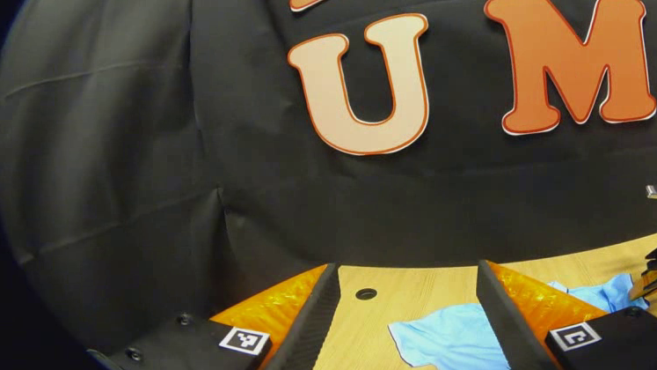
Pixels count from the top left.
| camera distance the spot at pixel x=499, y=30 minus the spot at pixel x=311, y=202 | -15 in |
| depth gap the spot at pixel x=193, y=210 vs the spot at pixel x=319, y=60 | 5 in |
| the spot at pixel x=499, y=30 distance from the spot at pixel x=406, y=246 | 24 in |
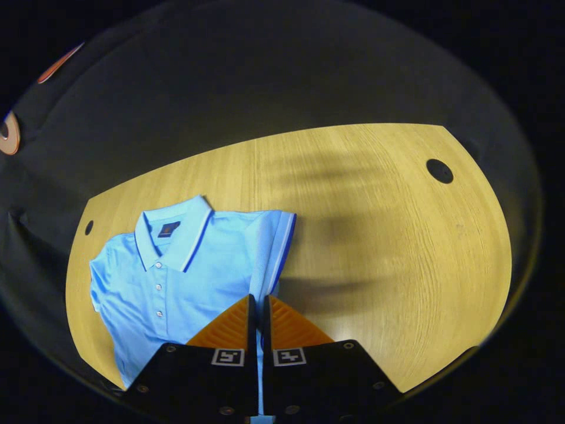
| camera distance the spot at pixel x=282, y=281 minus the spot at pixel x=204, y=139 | -4 in |
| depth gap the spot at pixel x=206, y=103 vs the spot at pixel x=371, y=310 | 2 in |
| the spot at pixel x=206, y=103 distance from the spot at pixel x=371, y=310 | 14 in |
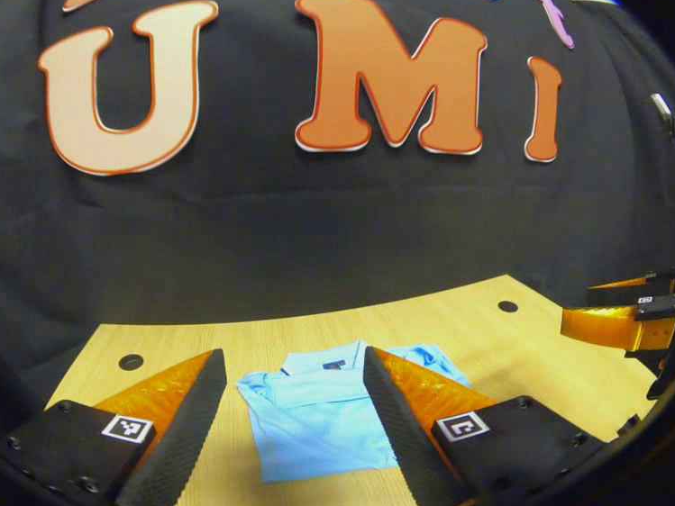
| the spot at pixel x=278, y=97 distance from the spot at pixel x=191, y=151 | 6 in |
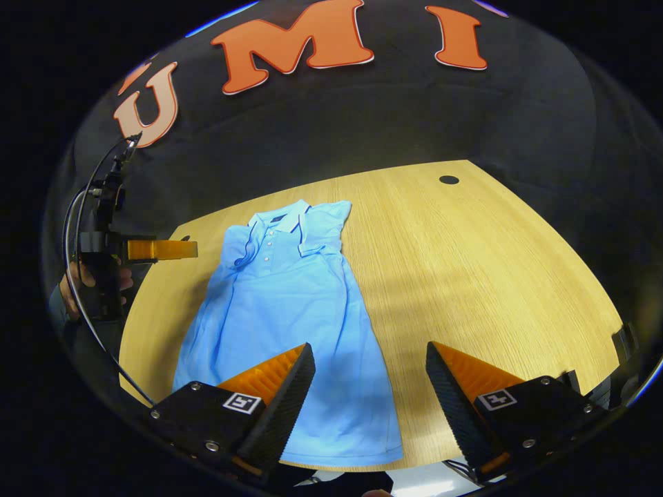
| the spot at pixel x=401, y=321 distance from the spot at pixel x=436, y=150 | 22 in |
